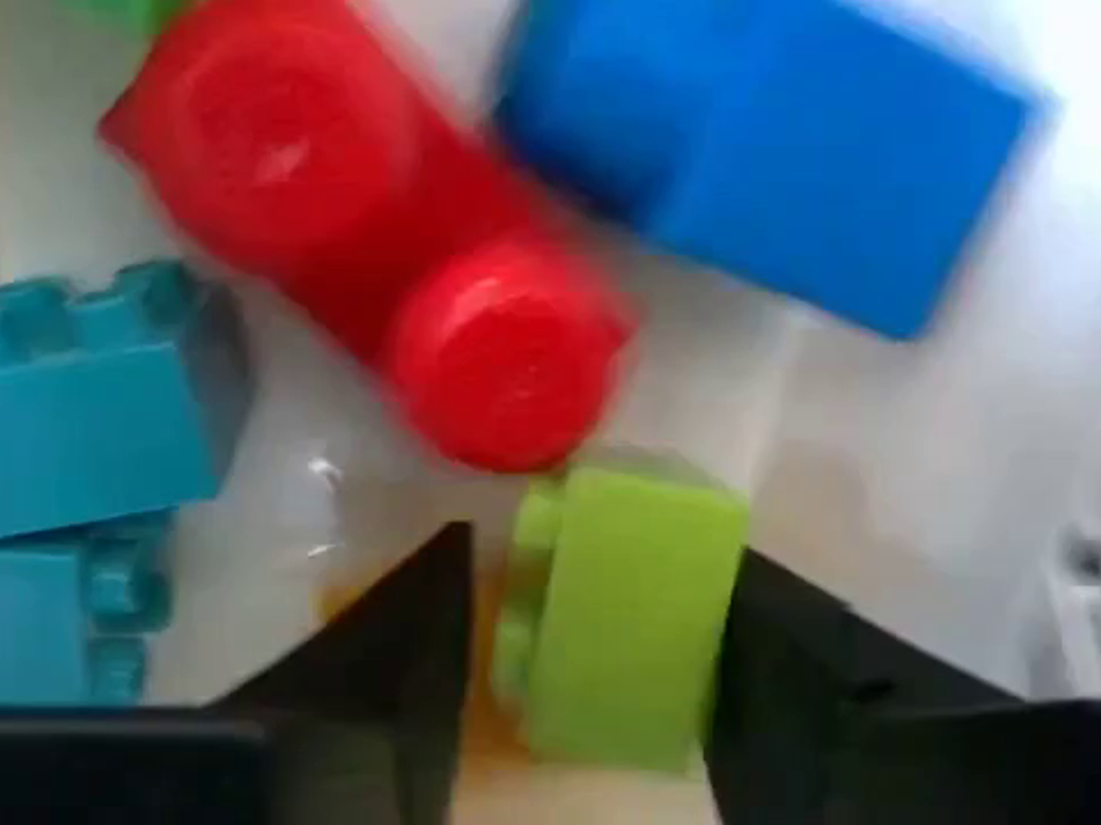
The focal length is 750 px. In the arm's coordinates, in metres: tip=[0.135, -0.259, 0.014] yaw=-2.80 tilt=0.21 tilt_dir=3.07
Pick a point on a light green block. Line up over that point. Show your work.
Light green block: pixel (619, 607)
Going straight down, the gripper lands at: (567, 547)
Gap right in the picture ≈ -0.002 m
Gap up in the picture ≈ 0.011 m, after correcting for the viewing angle (in raw pixels, the point is below the landing spot)
Picture right, in the arm's axes = (cos(yaw), sin(yaw)) = (cos(-2.80), sin(-2.80)) = (-0.942, -0.335)
Picture up, in the arm's axes = (-sin(yaw), cos(yaw)) = (0.335, -0.942)
Move = gap right × picture right + gap up × picture up = -0.002 × (-0.942, -0.335) + 0.011 × (0.335, -0.942) = (0.006, -0.010) m
Goal = tip + move = (0.135, -0.259) + (0.006, -0.010) = (0.141, -0.269) m
Length of the move = √(0.006² + (-0.010)²) = 0.012 m
Already lined up (within 0.02 m)? 0.012 < 0.02, so yes
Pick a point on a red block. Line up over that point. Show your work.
Red block: pixel (378, 228)
Going straight down, the gripper lands at: (567, 547)
Gap right in the picture ≈ -0.025 m
Gap up in the picture ≈ 0.050 m
Picture right, in the arm's axes = (cos(yaw), sin(yaw)) = (cos(-2.80), sin(-2.80)) = (-0.942, -0.335)
Picture up, in the arm's axes = (-sin(yaw), cos(yaw)) = (0.335, -0.942)
Move = gap right × picture right + gap up × picture up = -0.025 × (-0.942, -0.335) + 0.050 × (0.335, -0.942) = (0.040, -0.039) m
Goal = tip + move = (0.135, -0.259) + (0.040, -0.039) = (0.175, -0.298) m
Length of the move = √(0.040² + (-0.039)²) = 0.056 m
Already lined up (within 0.02 m)? 0.056 ≥ 0.02, so no
